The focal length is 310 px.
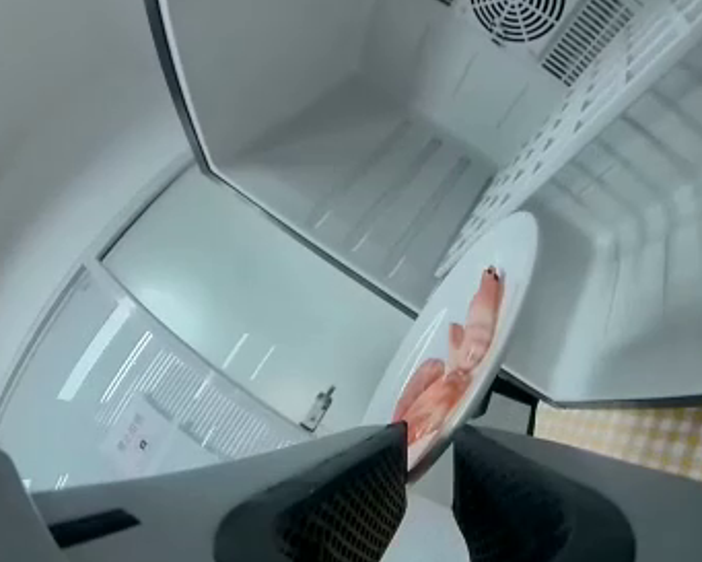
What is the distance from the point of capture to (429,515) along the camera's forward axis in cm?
118.4

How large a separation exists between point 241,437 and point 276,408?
196mm

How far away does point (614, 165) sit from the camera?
226mm

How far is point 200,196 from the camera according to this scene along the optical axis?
5.365ft

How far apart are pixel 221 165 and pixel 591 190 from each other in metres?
0.382

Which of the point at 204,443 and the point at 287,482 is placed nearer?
the point at 287,482

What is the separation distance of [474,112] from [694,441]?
37.6 cm

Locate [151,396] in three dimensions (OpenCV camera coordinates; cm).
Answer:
(-90.5, 49.6, 129.5)

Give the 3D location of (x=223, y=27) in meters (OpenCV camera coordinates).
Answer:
(-0.096, -0.170, 0.181)

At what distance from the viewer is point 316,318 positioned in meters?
1.484

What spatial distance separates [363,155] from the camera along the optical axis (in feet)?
1.019

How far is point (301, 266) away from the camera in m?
1.561

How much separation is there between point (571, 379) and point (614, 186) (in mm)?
209

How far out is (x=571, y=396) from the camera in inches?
9.25

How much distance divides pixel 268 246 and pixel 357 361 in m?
0.712

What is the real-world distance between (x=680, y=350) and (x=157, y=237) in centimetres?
187.8

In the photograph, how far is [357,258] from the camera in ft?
0.907

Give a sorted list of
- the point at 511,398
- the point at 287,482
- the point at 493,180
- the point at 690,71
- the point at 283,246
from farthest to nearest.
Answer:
the point at 283,246
the point at 511,398
the point at 493,180
the point at 690,71
the point at 287,482

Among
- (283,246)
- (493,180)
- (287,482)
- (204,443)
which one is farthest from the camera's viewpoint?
(283,246)

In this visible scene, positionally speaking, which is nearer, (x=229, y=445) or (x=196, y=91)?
(x=196, y=91)

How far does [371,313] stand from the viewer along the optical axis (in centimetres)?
151.1

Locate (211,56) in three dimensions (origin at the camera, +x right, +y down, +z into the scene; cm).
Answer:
(-10.7, -15.5, 19.4)

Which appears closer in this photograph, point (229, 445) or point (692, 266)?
point (692, 266)
